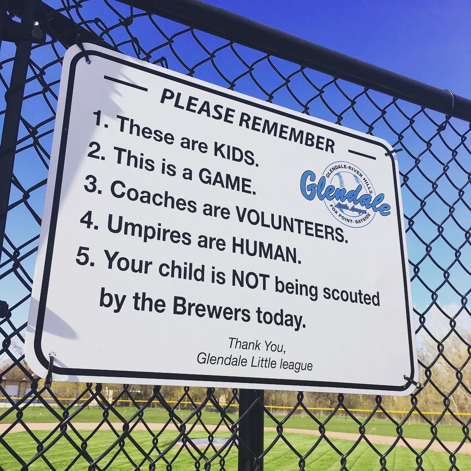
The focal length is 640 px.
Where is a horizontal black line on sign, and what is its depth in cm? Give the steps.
Pixel: (124, 83)
Opposite edges: (103, 76), (147, 90)
Span in the image = sqrt((147 - 103)**2 + (90 - 76)**2) = 46 px
Physical span ~ 7.0 cm
Depth = focal length * physical span / span in the image = 640 * 7.0 / 46 = 97.4 cm
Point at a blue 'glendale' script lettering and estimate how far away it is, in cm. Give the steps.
Pixel: (340, 193)
Opposite edges: (301, 182), (390, 207)
Span in the image = sqrt((390 - 301)**2 + (207 - 182)**2) = 92 px
Physical span ~ 15.8 cm
Depth = focal length * physical span / span in the image = 640 * 15.8 / 92 = 109.9 cm
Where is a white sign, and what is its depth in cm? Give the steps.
Pixel: (216, 242)
Opposite edges: (49, 174), (411, 321)
Span in the image = sqrt((411 - 49)**2 + (321 - 174)**2) = 391 px
Physical span ~ 59.0 cm
Depth = focal length * physical span / span in the image = 640 * 59.0 / 391 = 96.6 cm
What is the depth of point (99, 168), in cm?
93.2
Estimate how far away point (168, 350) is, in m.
0.90
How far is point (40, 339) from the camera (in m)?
0.85
